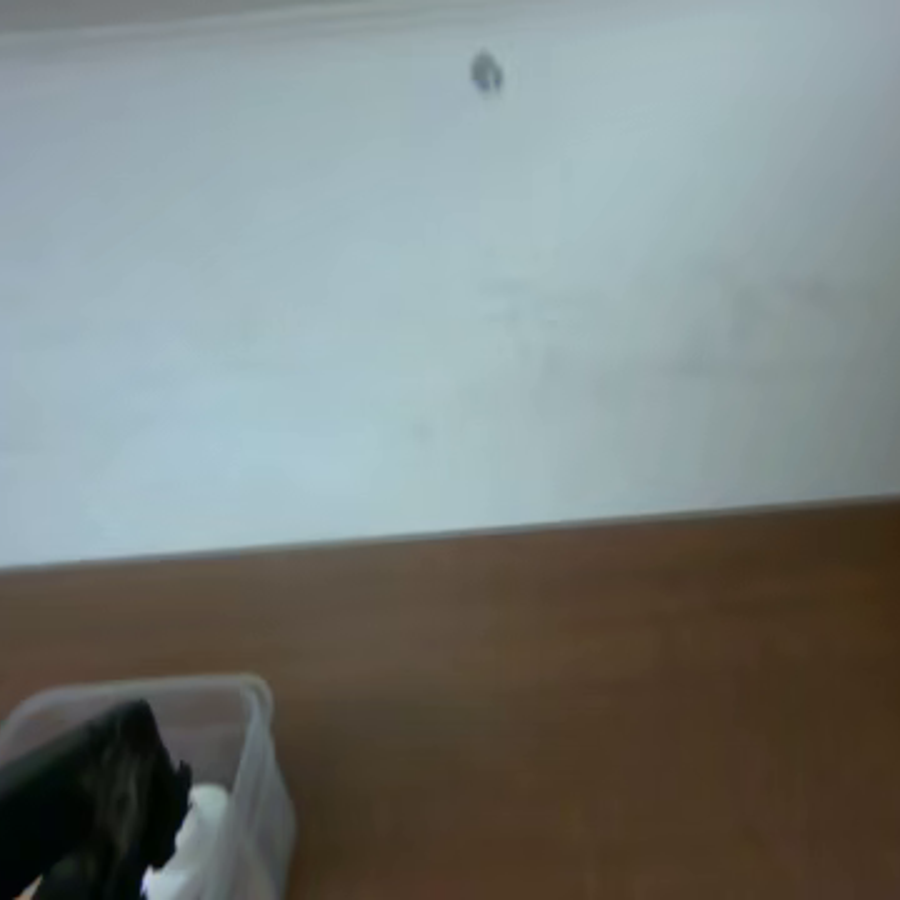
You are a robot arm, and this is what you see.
- the container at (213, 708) z distance from camera: 42cm
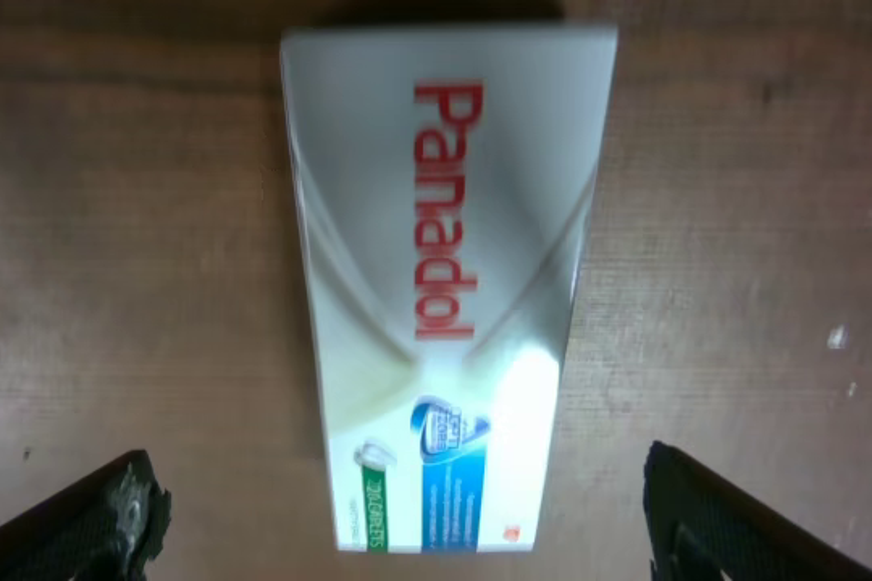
- the white Panadol box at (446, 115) z distance from camera: 8cm
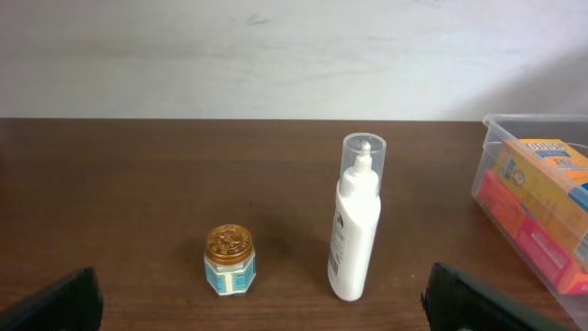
- the container at (536, 180) z distance from camera: 31cm
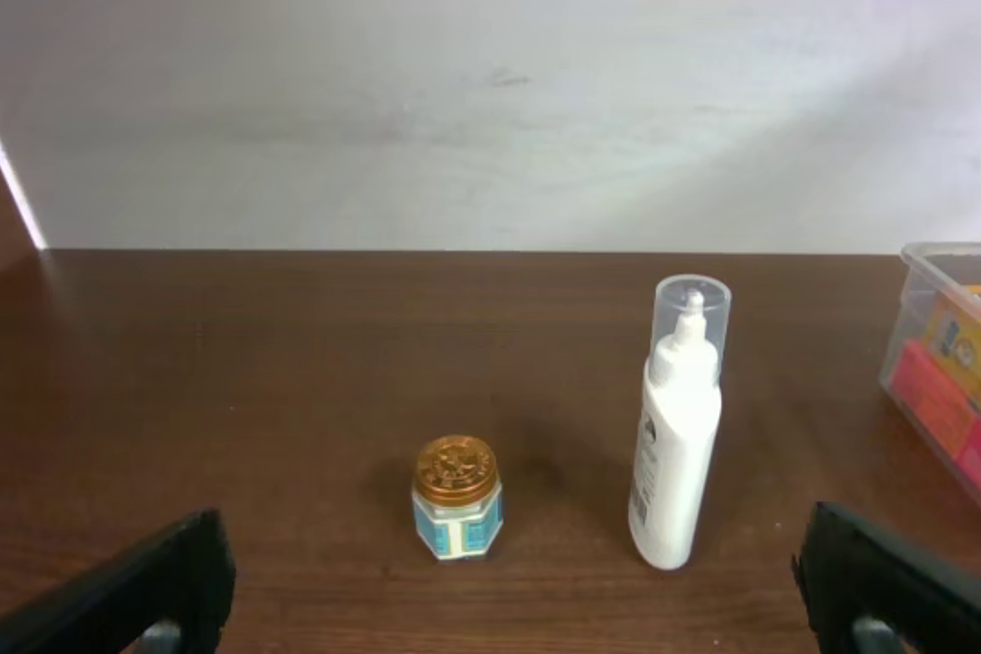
- the gold lid z distance from camera: 27cm
